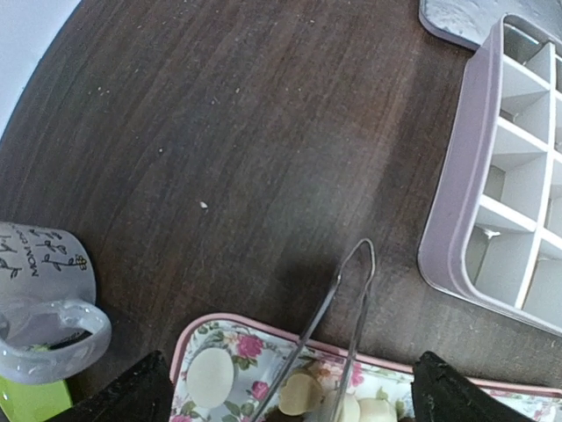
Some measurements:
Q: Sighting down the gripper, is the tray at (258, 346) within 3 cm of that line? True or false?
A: False
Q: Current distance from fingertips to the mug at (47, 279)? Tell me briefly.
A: 15.1 cm in a straight line.
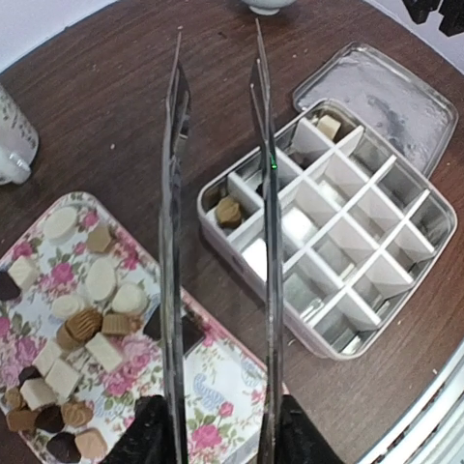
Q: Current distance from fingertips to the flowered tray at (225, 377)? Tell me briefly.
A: 18.1 cm in a straight line.
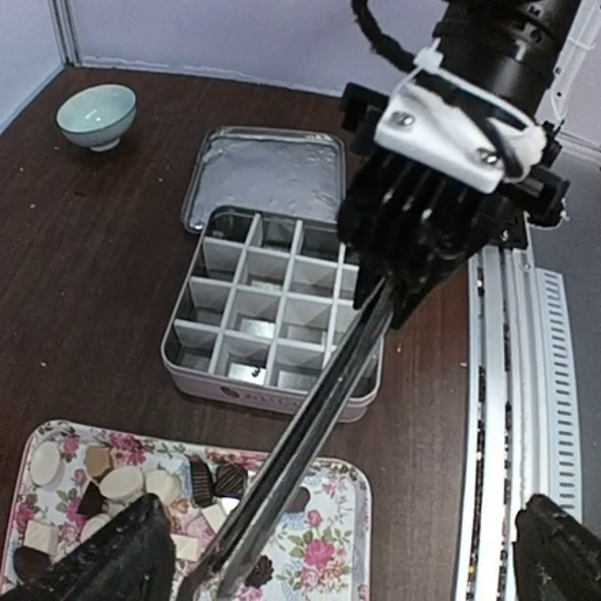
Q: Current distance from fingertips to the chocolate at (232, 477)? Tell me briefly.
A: 27.7 cm in a straight line.
